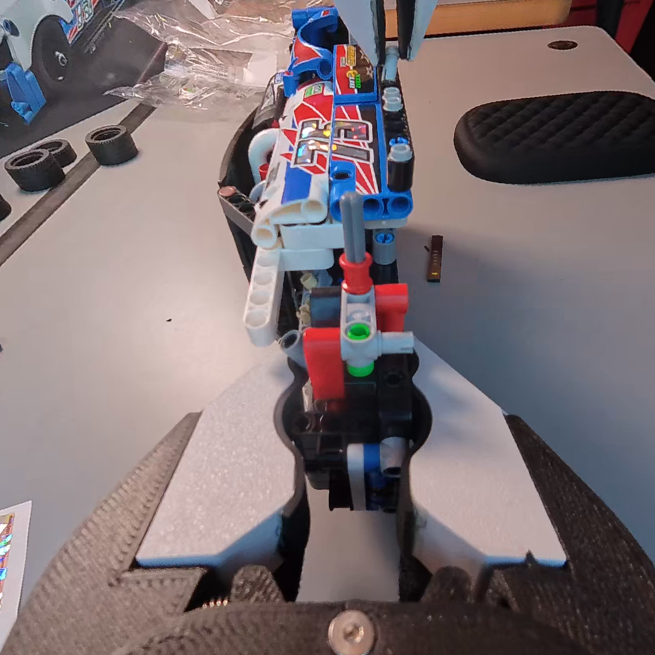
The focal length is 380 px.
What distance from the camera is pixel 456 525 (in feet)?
0.205

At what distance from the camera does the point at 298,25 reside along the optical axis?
20.5cm

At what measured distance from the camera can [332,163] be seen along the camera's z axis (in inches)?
4.88

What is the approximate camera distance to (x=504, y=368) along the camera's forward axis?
7.96 inches

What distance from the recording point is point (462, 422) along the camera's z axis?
88mm

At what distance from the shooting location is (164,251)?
0.323 meters

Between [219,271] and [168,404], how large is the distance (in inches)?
4.51

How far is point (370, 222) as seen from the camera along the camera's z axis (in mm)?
116

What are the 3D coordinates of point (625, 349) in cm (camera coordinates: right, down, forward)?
(16.4, 1.3, 19.9)

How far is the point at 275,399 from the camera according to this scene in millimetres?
99

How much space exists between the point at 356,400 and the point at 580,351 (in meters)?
0.170

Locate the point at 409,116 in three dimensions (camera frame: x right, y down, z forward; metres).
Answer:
(0.091, -0.221, 0.435)

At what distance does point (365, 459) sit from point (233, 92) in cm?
53.5

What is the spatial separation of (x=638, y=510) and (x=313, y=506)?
139 mm

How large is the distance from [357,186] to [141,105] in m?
0.566

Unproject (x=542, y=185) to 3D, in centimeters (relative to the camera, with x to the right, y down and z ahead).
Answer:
(17.8, -11.4, 31.7)

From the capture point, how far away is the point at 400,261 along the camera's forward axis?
27.6 centimetres
